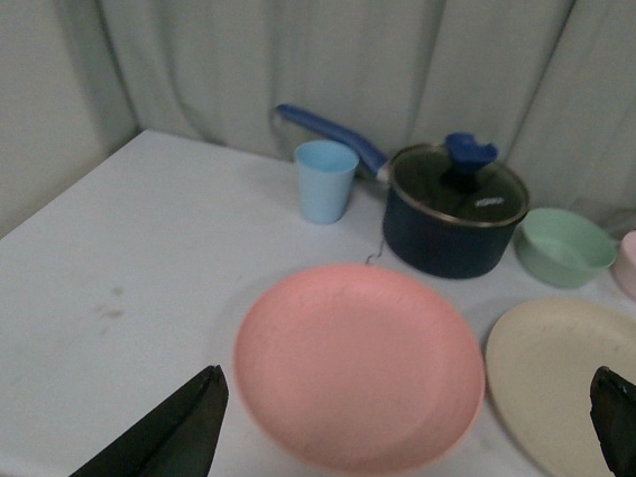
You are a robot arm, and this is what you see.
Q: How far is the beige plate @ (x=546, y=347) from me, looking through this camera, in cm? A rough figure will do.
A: Maybe 47 cm.
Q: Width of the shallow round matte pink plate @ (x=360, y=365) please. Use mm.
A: Somewhere near 221 mm.
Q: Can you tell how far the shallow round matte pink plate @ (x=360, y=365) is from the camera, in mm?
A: I'd estimate 427 mm.
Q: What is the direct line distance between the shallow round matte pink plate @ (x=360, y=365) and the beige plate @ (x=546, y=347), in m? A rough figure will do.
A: About 0.20 m apart.
